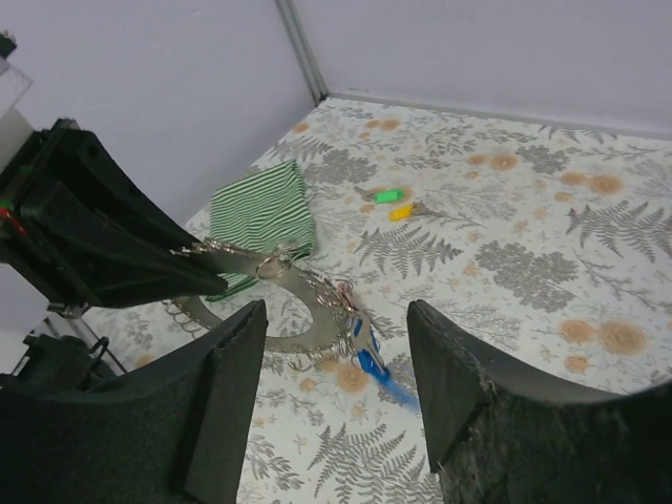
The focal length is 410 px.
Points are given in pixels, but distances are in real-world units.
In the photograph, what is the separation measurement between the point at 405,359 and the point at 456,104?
540 millimetres

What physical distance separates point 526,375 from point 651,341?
43.2 cm

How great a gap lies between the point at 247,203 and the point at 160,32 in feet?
1.116

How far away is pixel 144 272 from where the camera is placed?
251 millimetres

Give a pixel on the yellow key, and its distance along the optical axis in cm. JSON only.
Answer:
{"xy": [400, 212], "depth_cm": 63.7}

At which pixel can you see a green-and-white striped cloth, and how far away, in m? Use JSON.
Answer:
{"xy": [261, 210], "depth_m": 0.740}

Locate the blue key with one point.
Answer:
(368,362)

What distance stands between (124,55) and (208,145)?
0.222 metres

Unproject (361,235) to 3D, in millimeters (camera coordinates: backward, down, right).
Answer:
(-637, -32, 34)

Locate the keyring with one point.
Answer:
(306, 306)

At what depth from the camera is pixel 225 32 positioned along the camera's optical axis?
815 millimetres

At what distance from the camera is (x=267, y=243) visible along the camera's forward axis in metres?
0.671

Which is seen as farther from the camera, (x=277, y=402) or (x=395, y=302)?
(x=395, y=302)

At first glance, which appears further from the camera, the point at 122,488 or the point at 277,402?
the point at 277,402

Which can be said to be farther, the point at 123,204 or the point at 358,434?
the point at 358,434

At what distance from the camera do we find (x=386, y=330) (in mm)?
513

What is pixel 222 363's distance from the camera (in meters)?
0.094

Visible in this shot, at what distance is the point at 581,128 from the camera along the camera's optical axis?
25.28 inches

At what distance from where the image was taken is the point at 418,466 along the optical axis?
400mm

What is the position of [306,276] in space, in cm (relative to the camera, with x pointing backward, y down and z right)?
(-25.3, 1.2, -2.1)

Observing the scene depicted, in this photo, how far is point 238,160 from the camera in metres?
0.936
